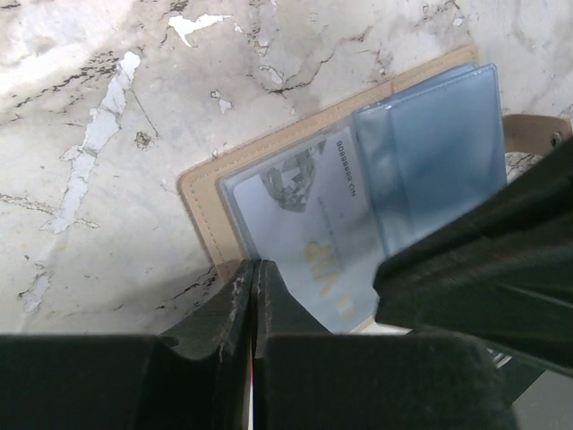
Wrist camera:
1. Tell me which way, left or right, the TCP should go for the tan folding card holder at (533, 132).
right
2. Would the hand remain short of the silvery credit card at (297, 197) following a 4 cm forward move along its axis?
no
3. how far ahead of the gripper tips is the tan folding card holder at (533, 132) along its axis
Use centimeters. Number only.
9.3
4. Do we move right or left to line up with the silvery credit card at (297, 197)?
right
